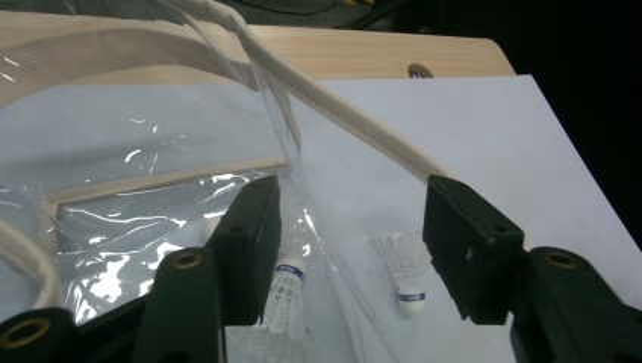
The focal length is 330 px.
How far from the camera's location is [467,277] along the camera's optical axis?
0.257 feet

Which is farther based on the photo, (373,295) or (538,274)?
(373,295)

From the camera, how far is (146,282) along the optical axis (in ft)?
0.801

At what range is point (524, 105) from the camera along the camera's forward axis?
54.9 cm

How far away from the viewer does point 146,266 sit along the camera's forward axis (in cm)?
24.9

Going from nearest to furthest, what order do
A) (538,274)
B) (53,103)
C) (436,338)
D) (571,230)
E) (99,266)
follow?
1. (538,274)
2. (99,266)
3. (53,103)
4. (436,338)
5. (571,230)

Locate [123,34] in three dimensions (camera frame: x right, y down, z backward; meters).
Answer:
(-0.119, -0.089, -0.196)

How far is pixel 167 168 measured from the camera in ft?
0.926

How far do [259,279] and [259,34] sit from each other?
39.8cm

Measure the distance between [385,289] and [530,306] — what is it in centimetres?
26.3

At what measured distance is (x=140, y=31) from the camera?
7.76 inches

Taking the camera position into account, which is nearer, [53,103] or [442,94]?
[53,103]

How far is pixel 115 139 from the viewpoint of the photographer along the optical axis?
0.276 metres

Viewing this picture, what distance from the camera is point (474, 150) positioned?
1.480 feet

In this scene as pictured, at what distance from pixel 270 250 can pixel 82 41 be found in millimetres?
193

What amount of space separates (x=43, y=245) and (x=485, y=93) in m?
0.570

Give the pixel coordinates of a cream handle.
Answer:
(341, 123)

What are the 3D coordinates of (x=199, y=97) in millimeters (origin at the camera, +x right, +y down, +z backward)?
(-118, -82, -321)
